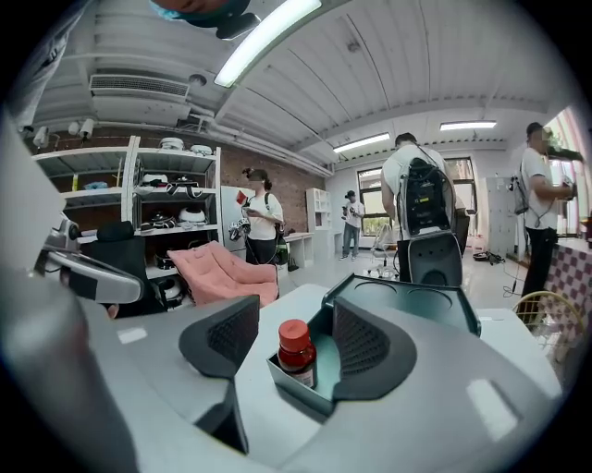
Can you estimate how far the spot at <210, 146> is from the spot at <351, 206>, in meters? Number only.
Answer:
3.22
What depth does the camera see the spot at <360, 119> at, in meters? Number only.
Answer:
2.09
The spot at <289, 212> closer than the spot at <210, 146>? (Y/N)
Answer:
N
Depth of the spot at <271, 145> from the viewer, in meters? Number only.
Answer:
2.55
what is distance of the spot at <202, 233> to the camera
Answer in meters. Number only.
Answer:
2.03
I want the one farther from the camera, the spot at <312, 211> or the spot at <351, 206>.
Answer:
spot at <312, 211>
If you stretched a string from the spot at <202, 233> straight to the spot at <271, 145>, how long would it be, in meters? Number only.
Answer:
2.12
